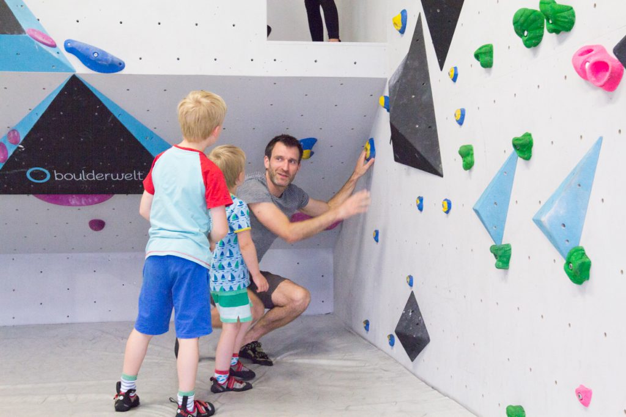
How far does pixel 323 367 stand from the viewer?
2477mm

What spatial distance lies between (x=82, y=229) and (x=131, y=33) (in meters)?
1.31

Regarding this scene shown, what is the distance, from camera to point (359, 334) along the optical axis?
3029 mm

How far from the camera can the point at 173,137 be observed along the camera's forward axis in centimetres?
279

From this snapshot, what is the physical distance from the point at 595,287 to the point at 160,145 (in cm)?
205

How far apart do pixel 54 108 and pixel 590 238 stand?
7.00ft

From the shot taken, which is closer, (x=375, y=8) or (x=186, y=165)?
(x=186, y=165)

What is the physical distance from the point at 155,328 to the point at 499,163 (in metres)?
1.10

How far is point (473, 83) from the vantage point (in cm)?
175

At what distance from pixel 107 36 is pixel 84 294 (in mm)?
1643

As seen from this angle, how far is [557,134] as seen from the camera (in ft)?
4.45

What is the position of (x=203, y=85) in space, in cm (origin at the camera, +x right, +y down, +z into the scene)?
(-44, -50, 249)

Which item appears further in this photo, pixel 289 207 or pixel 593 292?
pixel 289 207

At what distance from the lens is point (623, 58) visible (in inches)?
44.8

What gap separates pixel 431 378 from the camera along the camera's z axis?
6.85ft

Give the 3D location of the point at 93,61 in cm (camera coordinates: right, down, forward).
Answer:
(-83, -56, 236)

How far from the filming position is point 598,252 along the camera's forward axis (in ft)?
4.03

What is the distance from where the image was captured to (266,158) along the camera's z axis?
265 cm

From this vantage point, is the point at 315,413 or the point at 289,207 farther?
the point at 289,207

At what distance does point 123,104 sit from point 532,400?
1931 mm

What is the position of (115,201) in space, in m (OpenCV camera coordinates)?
(-0.99, -0.03, 3.13)

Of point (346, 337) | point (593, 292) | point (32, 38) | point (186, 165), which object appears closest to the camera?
point (593, 292)

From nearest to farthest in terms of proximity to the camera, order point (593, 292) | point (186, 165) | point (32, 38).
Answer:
point (593, 292)
point (186, 165)
point (32, 38)
